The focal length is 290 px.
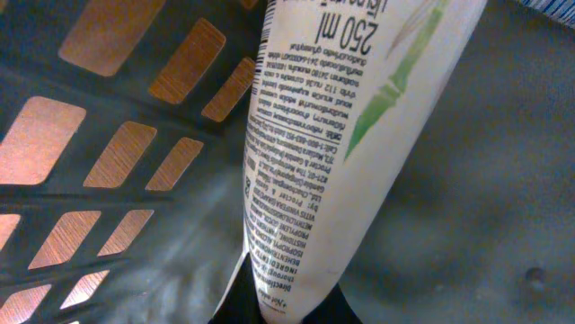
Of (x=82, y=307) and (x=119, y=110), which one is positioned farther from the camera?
(x=82, y=307)

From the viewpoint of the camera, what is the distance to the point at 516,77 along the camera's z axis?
9.6 cm

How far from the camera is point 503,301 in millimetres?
97

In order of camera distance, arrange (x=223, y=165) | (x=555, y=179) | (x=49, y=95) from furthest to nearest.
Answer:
(x=223, y=165) > (x=555, y=179) > (x=49, y=95)

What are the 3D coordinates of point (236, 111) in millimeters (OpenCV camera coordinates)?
(-20, -20, 114)

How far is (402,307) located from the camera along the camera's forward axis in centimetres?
10.7

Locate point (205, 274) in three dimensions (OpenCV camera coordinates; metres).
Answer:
(-0.038, 0.052, 0.134)

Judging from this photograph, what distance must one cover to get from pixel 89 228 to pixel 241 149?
6.1 centimetres

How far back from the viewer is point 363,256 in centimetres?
11.0

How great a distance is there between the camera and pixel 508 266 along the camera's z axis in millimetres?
96

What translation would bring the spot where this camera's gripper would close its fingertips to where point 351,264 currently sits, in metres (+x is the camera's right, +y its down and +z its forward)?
(0.025, 0.005, 0.017)

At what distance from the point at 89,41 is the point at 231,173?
7.2 cm

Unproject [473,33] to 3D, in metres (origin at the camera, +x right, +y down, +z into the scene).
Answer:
(0.064, -0.044, 0.099)

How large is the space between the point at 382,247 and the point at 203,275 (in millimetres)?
81

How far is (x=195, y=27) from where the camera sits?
0.078m

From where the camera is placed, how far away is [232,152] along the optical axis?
122 millimetres

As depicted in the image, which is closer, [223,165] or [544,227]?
[544,227]

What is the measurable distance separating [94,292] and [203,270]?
0.048 m

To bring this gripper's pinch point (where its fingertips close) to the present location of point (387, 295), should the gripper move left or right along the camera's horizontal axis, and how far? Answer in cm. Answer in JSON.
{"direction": "right", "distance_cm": 3.8}

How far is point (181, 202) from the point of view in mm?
126

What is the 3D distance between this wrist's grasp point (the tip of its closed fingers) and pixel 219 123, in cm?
5.7

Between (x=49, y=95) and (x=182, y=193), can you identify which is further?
(x=182, y=193)

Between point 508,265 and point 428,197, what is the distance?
1.30 inches

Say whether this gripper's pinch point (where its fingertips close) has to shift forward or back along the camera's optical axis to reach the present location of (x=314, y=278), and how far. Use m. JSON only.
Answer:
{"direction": "back", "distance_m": 0.031}

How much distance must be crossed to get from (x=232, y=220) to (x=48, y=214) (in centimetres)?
6.4

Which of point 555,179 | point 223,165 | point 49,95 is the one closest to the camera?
point 49,95

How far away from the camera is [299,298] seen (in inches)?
2.55
